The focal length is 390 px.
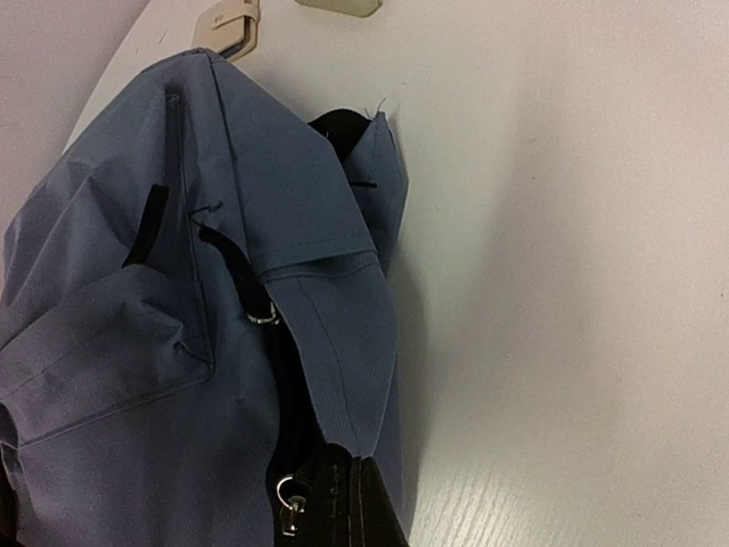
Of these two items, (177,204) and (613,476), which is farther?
(177,204)

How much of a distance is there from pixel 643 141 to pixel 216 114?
0.806ft

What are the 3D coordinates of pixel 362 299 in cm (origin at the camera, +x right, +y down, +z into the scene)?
(0.3, 1.2, 18.6)

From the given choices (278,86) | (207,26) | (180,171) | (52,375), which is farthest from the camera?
(207,26)

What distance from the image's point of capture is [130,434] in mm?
171

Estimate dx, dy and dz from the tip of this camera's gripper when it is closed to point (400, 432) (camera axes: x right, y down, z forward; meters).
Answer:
(0.020, 0.029, 0.095)

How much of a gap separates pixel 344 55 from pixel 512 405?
266 mm

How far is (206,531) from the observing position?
0.165m

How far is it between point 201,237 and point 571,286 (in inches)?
7.54

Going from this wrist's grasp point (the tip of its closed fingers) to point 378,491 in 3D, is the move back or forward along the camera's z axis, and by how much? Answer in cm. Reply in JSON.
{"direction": "back", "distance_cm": 2.1}

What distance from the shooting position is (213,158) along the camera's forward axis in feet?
0.657

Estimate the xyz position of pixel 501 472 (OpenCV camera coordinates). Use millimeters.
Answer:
(71, 97, 167)

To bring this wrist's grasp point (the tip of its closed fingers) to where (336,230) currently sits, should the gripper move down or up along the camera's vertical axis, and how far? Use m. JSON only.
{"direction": "up", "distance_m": 0.072}

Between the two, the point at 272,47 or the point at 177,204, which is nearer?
the point at 177,204

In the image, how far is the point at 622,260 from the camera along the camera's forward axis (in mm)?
167

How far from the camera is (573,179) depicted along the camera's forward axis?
0.610 ft

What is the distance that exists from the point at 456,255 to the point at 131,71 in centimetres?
50.1

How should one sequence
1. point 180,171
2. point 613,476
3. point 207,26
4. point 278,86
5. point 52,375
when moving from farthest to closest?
point 207,26 > point 278,86 > point 180,171 > point 52,375 > point 613,476

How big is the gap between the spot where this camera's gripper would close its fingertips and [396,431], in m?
0.093

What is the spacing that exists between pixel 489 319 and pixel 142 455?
0.193 m

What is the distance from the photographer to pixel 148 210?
0.195 meters

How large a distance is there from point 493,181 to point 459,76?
81 millimetres

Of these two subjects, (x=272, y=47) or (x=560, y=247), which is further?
(x=272, y=47)

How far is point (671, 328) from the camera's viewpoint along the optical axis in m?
0.150

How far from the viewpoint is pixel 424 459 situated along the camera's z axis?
0.183 m

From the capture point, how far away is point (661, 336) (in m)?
0.151

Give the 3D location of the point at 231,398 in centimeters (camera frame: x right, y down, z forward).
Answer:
(-6.4, 6.4, 18.8)
